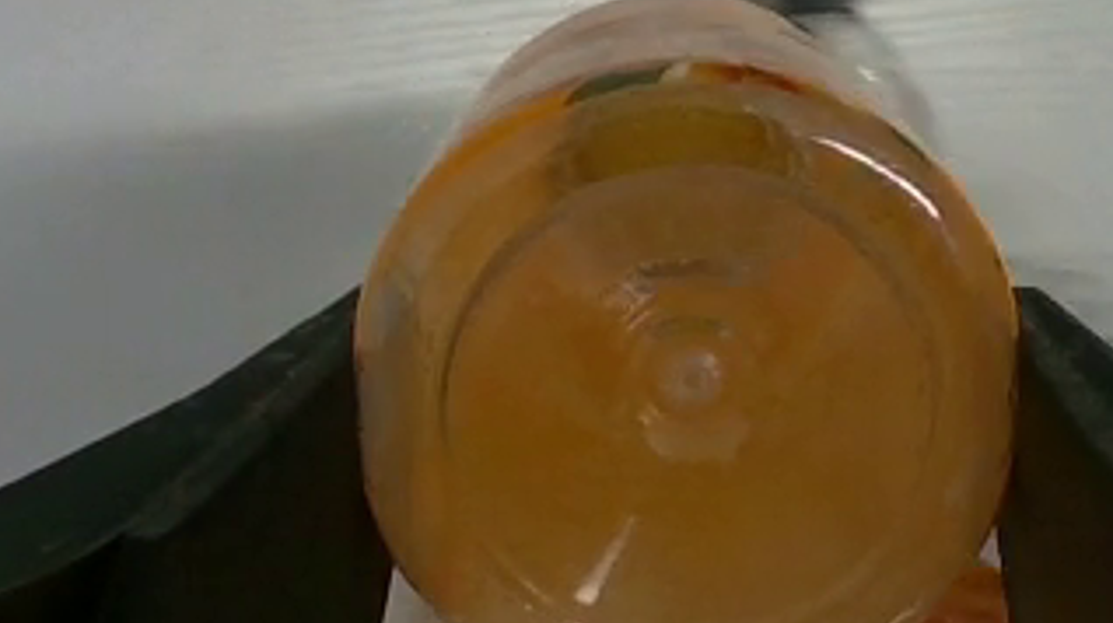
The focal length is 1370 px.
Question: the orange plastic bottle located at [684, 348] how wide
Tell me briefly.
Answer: Close to 6.2 centimetres.

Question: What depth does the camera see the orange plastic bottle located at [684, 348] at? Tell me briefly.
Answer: Close to 12.5 centimetres.

